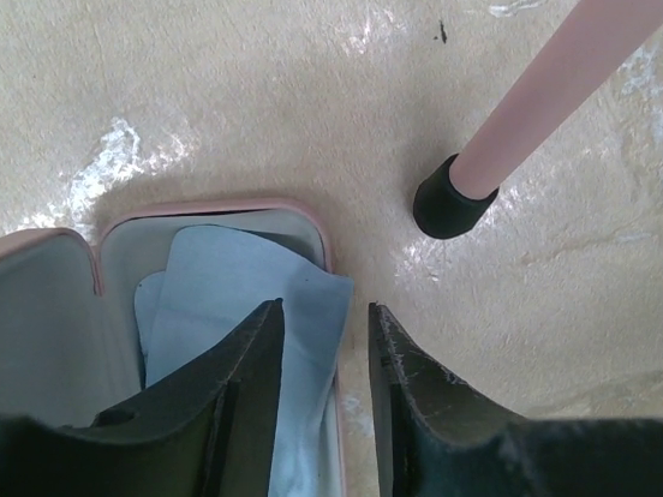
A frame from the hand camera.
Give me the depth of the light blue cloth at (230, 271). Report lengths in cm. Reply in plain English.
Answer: Relative to the camera, the light blue cloth sits at a depth of 15.8 centimetres.
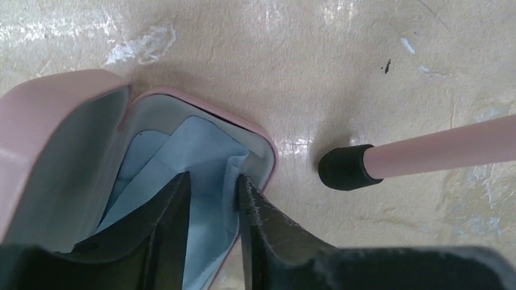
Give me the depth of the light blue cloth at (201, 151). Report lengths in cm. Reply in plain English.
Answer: Relative to the camera, the light blue cloth at (201, 151) sits at a depth of 14.4 centimetres.
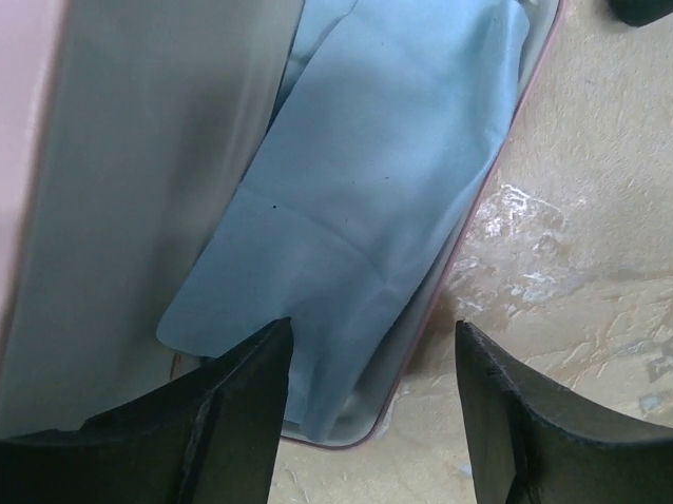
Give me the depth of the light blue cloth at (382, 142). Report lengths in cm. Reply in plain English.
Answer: Relative to the camera, the light blue cloth at (382, 142) sits at a depth of 12.8 centimetres.
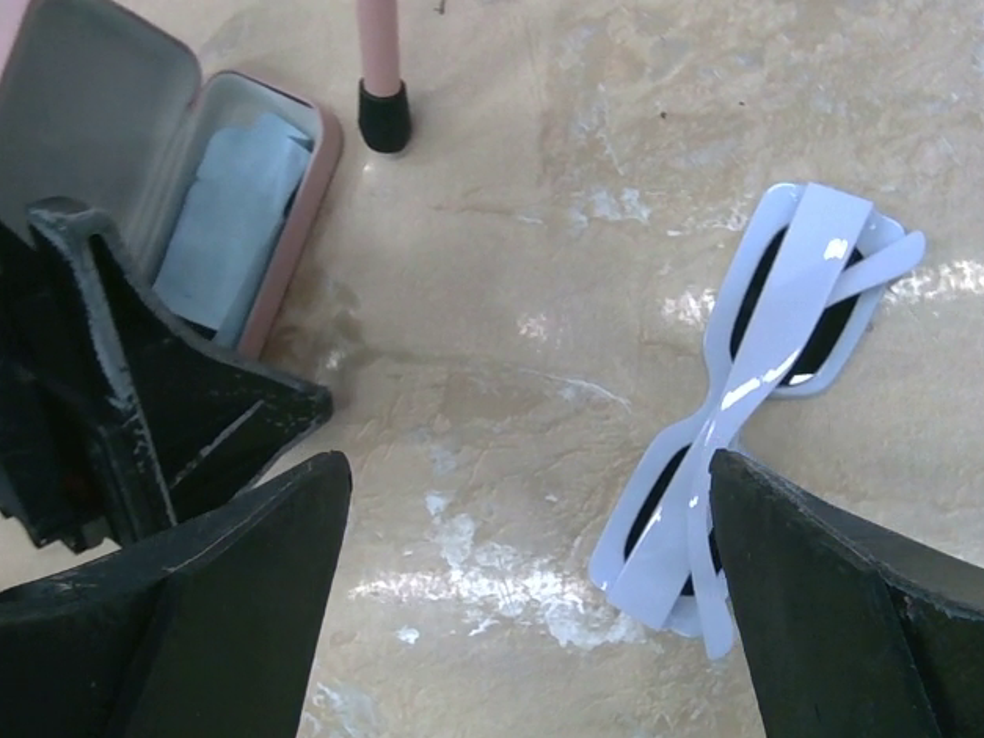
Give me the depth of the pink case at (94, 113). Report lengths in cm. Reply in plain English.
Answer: Relative to the camera, the pink case sits at a depth of 26.6 centimetres.
